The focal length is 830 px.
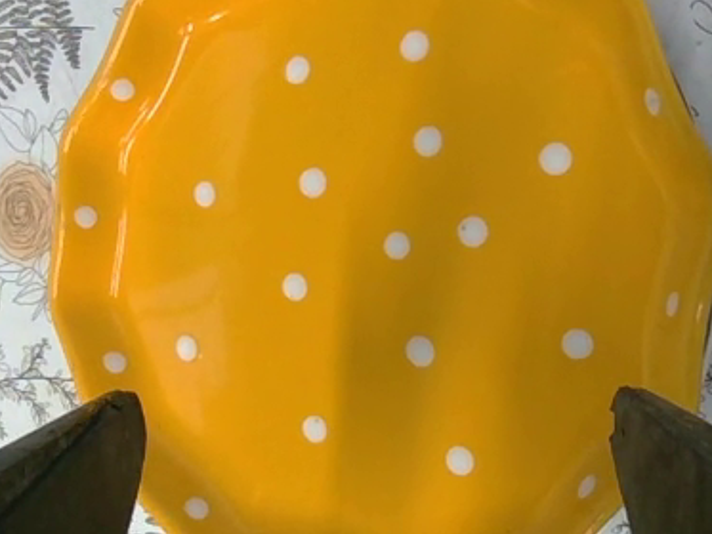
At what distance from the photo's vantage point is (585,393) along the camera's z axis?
0.198 metres

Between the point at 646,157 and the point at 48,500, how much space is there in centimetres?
14.4

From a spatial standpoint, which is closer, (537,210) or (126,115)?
(537,210)

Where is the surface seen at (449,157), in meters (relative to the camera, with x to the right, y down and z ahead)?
(0.024, -0.028, 0.214)

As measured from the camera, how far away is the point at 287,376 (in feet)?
0.783

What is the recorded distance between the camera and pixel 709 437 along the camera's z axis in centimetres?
11.1

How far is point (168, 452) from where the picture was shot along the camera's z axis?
25.4cm

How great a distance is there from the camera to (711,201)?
0.563ft

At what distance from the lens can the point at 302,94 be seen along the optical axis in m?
0.235

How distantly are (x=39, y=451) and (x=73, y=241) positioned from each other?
0.531 feet

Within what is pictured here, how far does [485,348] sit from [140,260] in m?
0.117

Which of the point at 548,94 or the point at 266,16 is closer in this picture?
the point at 548,94

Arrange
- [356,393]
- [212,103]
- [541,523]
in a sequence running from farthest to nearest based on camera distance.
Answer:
[212,103]
[356,393]
[541,523]

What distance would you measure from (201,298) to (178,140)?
0.160 ft

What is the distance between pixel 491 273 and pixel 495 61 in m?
0.053

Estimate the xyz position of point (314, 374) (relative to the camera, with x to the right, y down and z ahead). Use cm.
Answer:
(-1.2, 3.1, 23.4)

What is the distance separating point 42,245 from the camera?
32.8 centimetres

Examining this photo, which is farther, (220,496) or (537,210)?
(220,496)

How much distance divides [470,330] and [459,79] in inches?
2.54

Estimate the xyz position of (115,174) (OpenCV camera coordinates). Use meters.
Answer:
(-0.075, -0.029, 0.263)

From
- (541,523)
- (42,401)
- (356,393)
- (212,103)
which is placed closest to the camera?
(541,523)

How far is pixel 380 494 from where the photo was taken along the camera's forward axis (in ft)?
0.737

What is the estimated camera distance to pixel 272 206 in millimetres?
240
